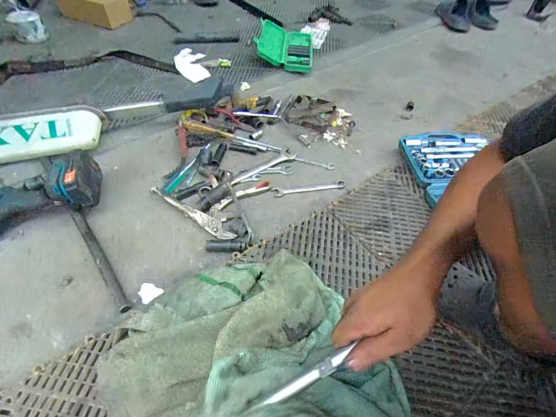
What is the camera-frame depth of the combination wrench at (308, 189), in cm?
70.2
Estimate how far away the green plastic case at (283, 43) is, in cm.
111.1
